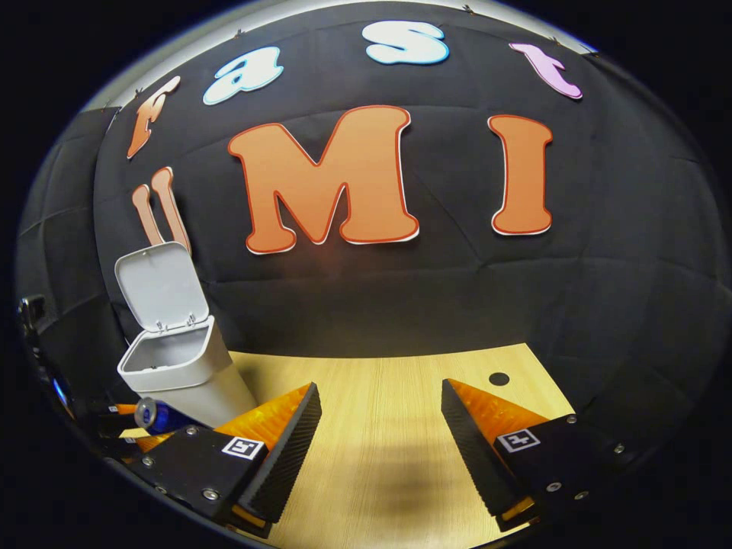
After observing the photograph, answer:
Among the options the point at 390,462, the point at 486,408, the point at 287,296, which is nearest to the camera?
the point at 486,408

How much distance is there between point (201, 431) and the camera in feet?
0.20

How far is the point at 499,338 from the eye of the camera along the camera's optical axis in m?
0.60

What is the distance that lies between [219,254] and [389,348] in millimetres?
533

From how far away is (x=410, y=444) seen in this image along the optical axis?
368 mm

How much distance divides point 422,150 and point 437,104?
0.411ft

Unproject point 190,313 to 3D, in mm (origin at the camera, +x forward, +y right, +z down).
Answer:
(432, -383, 94)

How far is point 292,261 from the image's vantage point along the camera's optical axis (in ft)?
1.78

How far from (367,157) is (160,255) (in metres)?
0.46

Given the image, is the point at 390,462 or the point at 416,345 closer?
the point at 390,462

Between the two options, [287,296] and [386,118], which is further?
[287,296]

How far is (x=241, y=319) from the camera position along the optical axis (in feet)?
2.10

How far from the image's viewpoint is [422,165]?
426mm

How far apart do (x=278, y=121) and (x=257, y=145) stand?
0.244 feet

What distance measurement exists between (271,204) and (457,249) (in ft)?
1.35

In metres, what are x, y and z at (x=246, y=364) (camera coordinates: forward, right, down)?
(0.654, -0.371, 0.311)

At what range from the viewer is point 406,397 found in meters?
0.51

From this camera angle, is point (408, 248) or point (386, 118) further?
point (408, 248)

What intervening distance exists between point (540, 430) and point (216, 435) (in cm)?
12.5

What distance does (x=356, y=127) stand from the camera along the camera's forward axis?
15.70 inches

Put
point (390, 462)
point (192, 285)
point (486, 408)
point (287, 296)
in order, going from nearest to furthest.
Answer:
point (486, 408) < point (390, 462) < point (192, 285) < point (287, 296)

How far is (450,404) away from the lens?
4.71 inches

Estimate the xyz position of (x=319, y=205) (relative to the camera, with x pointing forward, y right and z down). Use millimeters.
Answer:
(482, -96, -160)
